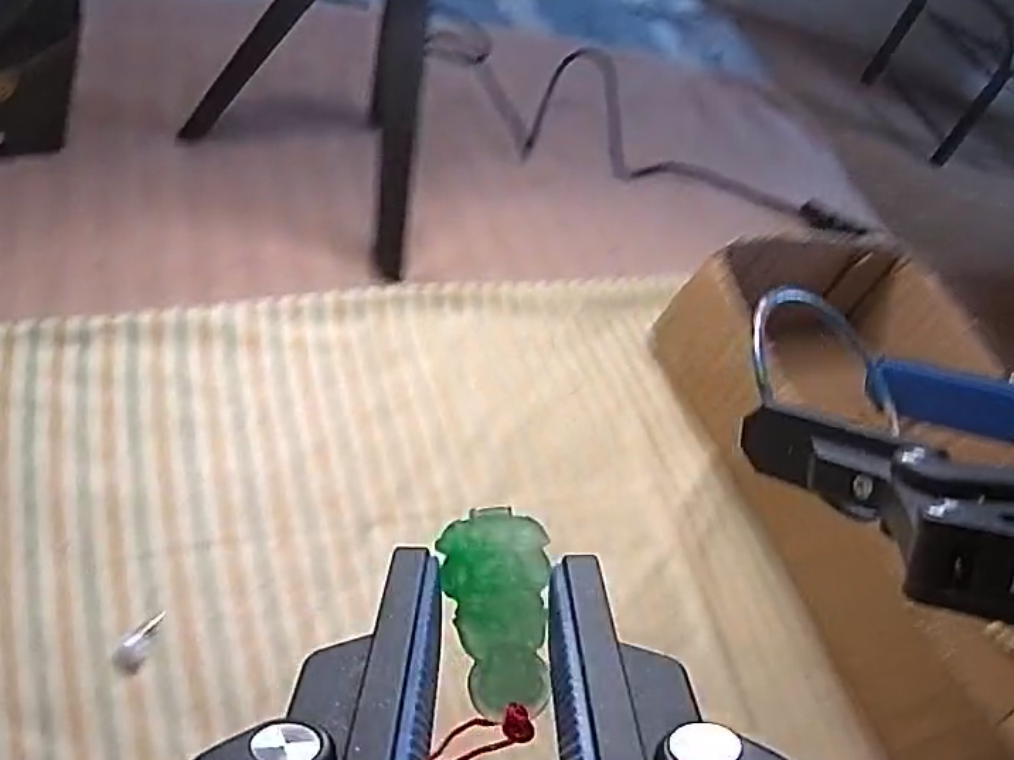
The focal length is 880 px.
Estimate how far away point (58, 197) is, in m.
0.353
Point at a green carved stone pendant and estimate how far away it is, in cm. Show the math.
Location: (494, 606)
Edges: (486, 508), (518, 710)
Apparent size = √((518 − 486)² + (710 − 508)²) = 205 px
True size ≈ 3.0 cm
Distance from the camera = focal length × true size ÷ apparent size = 880 × 3.0 ÷ 205 = 12.9 cm
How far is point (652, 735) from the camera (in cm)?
8.0
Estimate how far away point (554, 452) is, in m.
0.353
